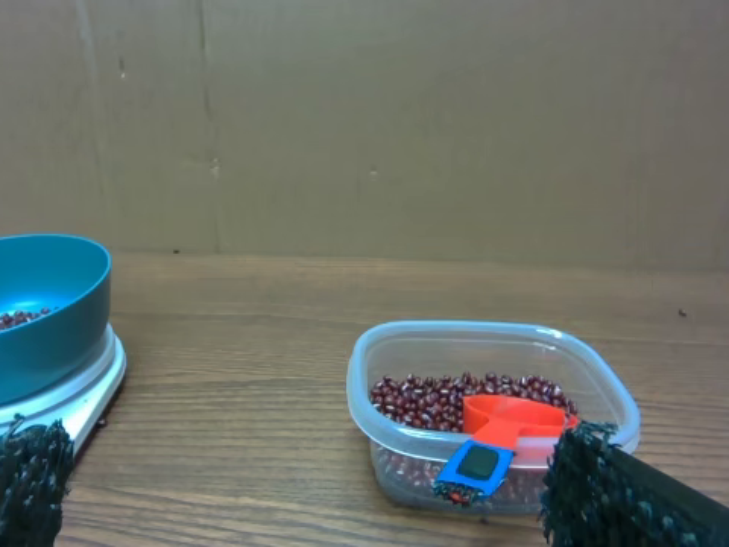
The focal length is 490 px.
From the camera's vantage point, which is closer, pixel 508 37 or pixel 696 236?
pixel 508 37

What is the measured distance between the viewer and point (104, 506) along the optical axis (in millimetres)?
285

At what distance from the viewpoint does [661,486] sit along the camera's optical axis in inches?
2.89

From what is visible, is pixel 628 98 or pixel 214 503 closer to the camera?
pixel 214 503

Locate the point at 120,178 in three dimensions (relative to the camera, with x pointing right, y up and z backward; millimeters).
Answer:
(-306, 119, -589)

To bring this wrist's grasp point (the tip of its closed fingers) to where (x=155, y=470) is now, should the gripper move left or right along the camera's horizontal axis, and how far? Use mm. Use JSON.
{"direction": "left", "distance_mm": 128}

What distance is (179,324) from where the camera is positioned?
0.473m

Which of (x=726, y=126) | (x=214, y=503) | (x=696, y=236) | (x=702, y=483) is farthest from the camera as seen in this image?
(x=696, y=236)

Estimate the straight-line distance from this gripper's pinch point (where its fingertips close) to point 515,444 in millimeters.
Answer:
183

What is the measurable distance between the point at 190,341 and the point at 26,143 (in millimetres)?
362

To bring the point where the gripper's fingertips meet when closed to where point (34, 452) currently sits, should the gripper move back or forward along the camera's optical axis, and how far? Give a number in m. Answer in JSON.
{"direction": "back", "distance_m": 0.017}

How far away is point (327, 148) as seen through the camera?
1.890 ft

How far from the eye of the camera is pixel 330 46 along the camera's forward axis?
529 mm

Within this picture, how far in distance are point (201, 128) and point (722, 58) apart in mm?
561

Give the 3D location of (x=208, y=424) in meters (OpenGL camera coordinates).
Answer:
(-0.115, -0.111, -0.353)

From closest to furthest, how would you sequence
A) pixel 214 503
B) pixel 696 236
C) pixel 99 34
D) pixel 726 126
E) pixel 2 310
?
pixel 214 503 < pixel 2 310 < pixel 99 34 < pixel 726 126 < pixel 696 236

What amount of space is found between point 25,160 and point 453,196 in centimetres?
53.6

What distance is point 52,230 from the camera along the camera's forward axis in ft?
2.029

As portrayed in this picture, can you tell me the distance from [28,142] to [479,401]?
1.967 feet

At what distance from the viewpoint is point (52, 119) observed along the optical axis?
21.92 inches

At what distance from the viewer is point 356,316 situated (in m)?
0.501

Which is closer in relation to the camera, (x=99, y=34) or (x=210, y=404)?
(x=210, y=404)

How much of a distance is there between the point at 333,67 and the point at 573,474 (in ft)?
1.715

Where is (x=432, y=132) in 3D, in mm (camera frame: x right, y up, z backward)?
(75, 160, -570)

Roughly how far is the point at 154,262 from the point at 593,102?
1.774ft

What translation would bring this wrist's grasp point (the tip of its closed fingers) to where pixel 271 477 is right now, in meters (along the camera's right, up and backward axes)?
(-0.051, -0.098, -0.220)

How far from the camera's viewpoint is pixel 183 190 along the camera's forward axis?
1.957ft
